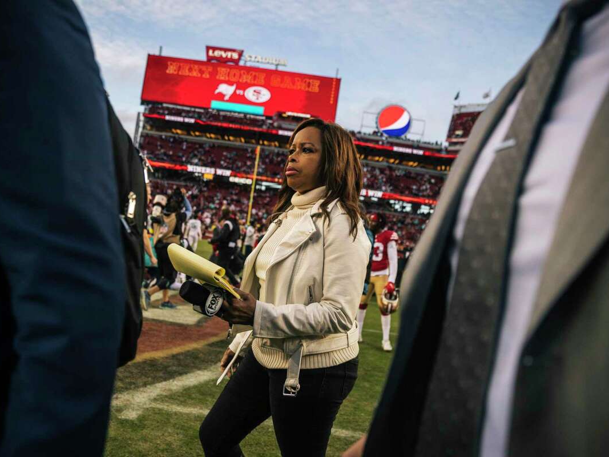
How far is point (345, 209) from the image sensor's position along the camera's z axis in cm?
218

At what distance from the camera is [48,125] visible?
753 millimetres

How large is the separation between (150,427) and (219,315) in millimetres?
1937

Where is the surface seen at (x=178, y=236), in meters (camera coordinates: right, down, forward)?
(-2.34, 0.14, 8.68)

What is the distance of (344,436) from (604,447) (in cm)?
359

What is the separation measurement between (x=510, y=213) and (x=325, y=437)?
157cm

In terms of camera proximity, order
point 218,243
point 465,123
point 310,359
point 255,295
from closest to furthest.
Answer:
point 310,359, point 255,295, point 218,243, point 465,123

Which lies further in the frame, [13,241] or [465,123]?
[465,123]

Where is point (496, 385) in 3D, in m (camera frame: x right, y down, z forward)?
(0.29, 0.24, 0.73)

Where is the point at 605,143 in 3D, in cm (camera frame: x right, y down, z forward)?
(40, -11, 63)

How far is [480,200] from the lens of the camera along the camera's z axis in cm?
78

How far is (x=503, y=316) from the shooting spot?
0.74 m

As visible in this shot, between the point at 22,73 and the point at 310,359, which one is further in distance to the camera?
the point at 310,359

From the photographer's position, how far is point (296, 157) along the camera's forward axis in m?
2.34

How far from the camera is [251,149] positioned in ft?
157

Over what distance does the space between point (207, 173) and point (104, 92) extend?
145ft

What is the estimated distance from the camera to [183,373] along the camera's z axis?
472 centimetres

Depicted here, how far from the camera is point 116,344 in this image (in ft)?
2.62

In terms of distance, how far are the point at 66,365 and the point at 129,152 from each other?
1.88 feet

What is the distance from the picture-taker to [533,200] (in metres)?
0.73

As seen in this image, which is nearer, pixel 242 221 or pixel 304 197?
pixel 304 197

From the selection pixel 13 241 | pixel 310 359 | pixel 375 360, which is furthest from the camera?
pixel 375 360

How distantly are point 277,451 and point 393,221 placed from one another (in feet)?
138
